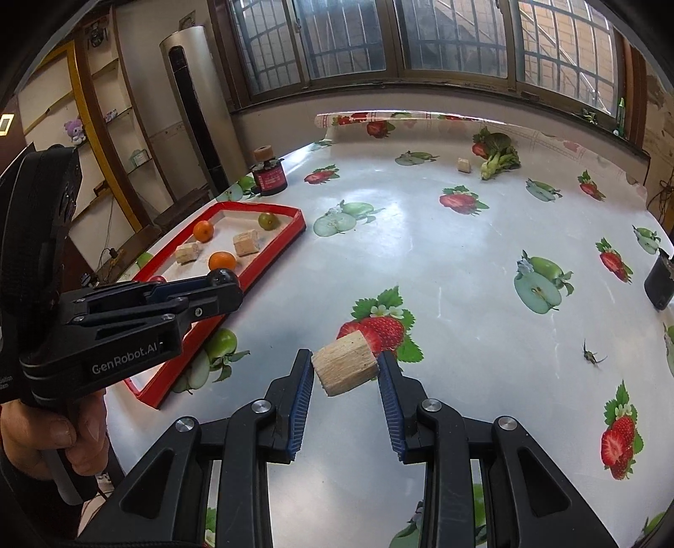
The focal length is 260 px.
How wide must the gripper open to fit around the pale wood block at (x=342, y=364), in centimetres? The pale wood block at (x=342, y=364) has a width of 2.5 cm.
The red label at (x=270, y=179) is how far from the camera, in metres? The camera sees the red label at (x=270, y=179) at a depth of 0.427 m.
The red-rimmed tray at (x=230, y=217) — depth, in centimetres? The red-rimmed tray at (x=230, y=217) appears at a camera distance of 41.2 cm.
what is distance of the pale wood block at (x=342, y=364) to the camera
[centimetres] The distance from the camera to the pale wood block at (x=342, y=364) is 10.8 cm.
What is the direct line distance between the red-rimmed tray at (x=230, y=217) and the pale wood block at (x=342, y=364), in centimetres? The actual distance between the red-rimmed tray at (x=230, y=217) and the pale wood block at (x=342, y=364) is close to 39.6 cm.
